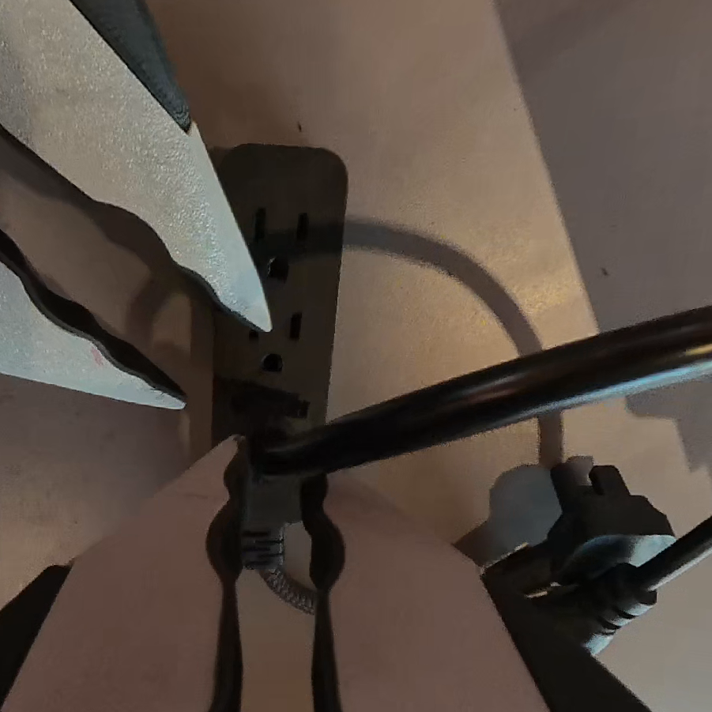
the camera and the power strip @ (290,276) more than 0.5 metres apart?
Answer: No.
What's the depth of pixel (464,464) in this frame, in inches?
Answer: Roughly 9.8 inches.
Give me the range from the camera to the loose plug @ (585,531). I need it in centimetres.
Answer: Roughly 21.3 centimetres.
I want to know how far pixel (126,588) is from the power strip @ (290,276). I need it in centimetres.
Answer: Roughly 13.4 centimetres.
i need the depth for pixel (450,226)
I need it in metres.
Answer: Roughly 0.236 metres.
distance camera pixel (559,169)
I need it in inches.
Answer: Roughly 9.4 inches.
